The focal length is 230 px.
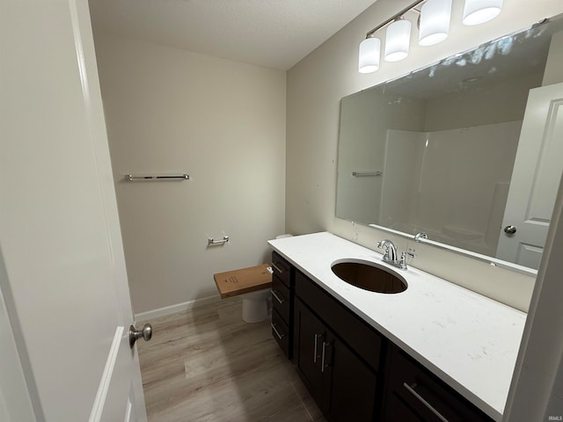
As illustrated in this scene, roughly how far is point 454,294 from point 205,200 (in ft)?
6.58

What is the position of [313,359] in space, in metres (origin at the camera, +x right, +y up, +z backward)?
(0.19, -0.85, -1.32)

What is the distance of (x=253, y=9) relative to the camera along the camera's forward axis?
1462 millimetres

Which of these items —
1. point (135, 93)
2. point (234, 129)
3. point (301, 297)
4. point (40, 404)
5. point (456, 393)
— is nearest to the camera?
point (40, 404)

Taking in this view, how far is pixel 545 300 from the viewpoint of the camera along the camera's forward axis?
28 cm

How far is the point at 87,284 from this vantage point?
44 centimetres

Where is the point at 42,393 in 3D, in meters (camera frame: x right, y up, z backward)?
(-0.29, -0.22, -0.28)

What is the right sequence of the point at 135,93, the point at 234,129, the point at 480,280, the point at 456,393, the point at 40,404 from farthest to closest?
the point at 234,129 > the point at 135,93 > the point at 480,280 > the point at 456,393 > the point at 40,404

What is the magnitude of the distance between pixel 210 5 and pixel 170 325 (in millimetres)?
2521

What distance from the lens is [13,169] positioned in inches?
10.7

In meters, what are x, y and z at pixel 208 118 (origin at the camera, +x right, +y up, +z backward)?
(-0.68, 0.86, -2.12)

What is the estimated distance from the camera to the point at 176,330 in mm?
2059

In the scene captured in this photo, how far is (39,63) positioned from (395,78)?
1.55 metres

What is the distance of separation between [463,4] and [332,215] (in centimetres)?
140

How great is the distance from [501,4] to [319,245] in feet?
4.70

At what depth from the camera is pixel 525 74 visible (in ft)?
2.92

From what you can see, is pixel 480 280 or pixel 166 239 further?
pixel 166 239

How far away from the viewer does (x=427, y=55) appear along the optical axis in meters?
1.19

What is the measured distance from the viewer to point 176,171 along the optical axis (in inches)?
81.5

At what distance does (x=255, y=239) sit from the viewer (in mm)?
2562

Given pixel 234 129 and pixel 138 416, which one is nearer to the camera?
pixel 138 416

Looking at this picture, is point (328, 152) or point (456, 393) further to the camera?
point (328, 152)

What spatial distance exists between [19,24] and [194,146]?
1898mm
